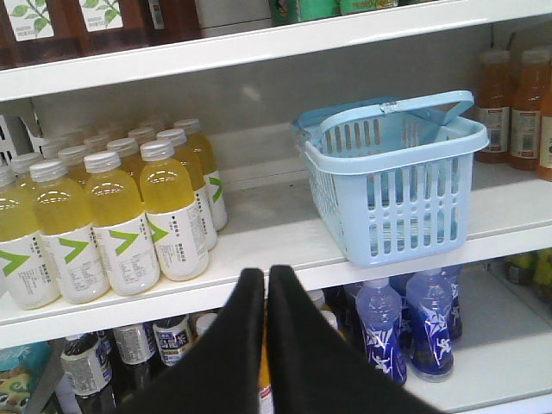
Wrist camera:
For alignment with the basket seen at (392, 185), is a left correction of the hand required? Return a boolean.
False
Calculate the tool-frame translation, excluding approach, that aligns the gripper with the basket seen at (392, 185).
Move the gripper 0.148 m right and 0.100 m down.
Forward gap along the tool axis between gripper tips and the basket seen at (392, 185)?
Around 0.344 m to go.
